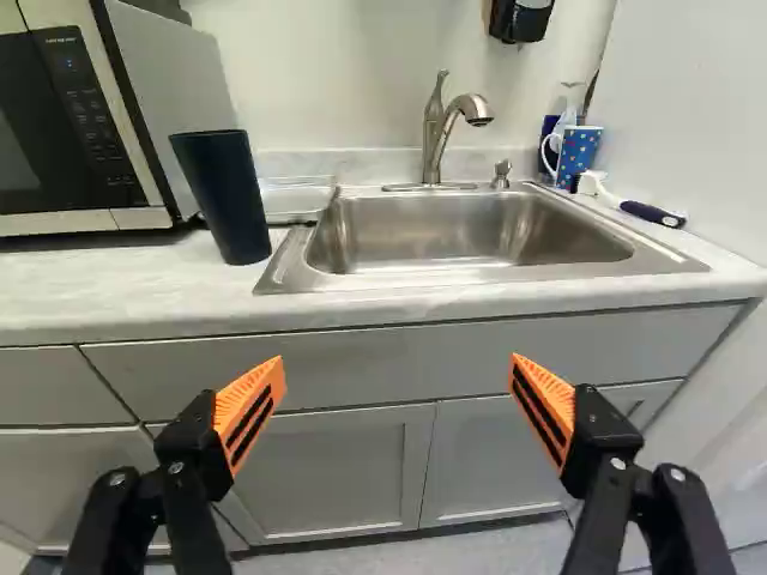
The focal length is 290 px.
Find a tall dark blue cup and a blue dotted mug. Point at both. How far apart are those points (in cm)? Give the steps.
Tall dark blue cup: pixel (227, 198), depth ≈ 36.6 cm
Blue dotted mug: pixel (578, 150), depth ≈ 69.0 cm
Difference in the image plane ≈ 70.3 cm
Depth difference = 69.0 − 36.6 = 32.4 cm
Total distance = √(difference in the image plane² + depth difference²) = √(70.3² + 32.4²) = 77.4 cm
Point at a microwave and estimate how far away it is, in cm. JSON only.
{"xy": [72, 120], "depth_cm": 36.3}
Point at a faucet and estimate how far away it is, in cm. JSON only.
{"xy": [439, 133], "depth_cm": 65.3}
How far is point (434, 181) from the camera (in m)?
0.745
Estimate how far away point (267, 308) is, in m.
0.339
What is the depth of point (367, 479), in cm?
56.2
